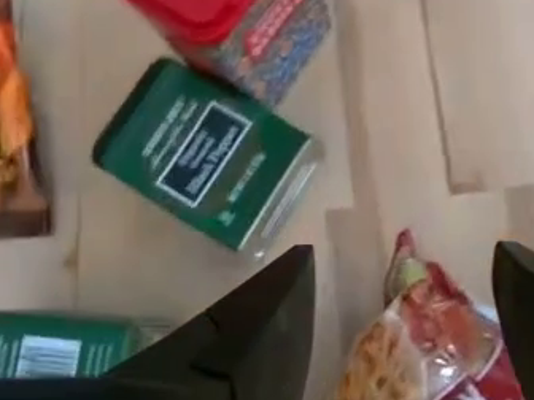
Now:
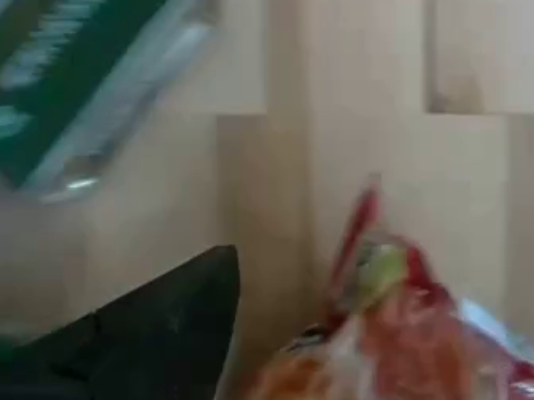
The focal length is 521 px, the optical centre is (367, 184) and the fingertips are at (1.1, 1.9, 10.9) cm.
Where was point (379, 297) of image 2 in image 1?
[409, 287]
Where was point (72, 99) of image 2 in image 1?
[255, 204]
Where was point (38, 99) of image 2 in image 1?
[239, 206]
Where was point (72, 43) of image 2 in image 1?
[251, 179]
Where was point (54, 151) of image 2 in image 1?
[249, 230]
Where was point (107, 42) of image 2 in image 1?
[270, 176]
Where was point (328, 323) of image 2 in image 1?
[385, 305]
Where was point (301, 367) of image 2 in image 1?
[373, 328]
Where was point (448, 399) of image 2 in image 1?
[456, 345]
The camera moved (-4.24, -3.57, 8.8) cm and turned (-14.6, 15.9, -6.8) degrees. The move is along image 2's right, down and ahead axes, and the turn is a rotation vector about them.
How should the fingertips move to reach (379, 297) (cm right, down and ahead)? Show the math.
Same point in image 1: (409, 287)
Lens distortion: small
Corrected for the turn = (409, 287) rotated by (14.6, -15.9, 6.8) degrees = (258, 149)
Parallax in y = 149 - 297 = -148 px
Pixels from centre = 149 - 184 = -35 px
Depth = (focal length * move down - pixels from centre * move ahead) / parallax = (521 * (-3.57) - (-35) * 8.8) / (-148) = (-1859.97 - (-308)) / (-148) = -1551.97 / (-148) = 10.5 cm
Right of the camera = (x - centre x) * depth / focal length = (379 - 367) * 10.5 / 521 = 0.2 cm
Down from the camera = (y - centre y) * depth / focal length = (297 - 184) * 10.5 / 521 = 2.3 cm
Offset = (right, down, depth) - fingertips = (0.2, 2.3, 10.5) - (1.1, 1.9, 10.9) = (-0.9, 0.4, -0.4) cm
Between the fingers? yes
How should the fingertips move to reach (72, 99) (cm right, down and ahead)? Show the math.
Same point in image 1: (255, 204)
Lens distortion: small
Corrected for the turn = (255, 204) rotated by (14.6, -15.9, 6.8) degrees = (90, 39)
Parallax in y = 39 - 99 = -60 px
Pixels from centre = 39 - 184 = -145 px
Depth = (focal length * move down - pixels from centre * move ahead) / parallax = (521 * (-3.57) - (-145) * 8.8) / (-60) = (-1859.97 - (-1276)) / (-60) = -583.97 / (-60) = 9.7 cm
Right of the camera = (x - centre x) * depth / focal length = (72 - 367) * 9.7 / 521 = -5.5 cm
Down from the camera = (y - centre y) * depth / focal length = (99 - 184) * 9.7 / 521 = -1.6 cm
Offset = (right, down, depth) - fingertips = (-5.5, -1.6, 9.7) - (1.1, 1.9, 10.9) = (-6.6, -3.5, -1.2) cm
Between the fingers? no
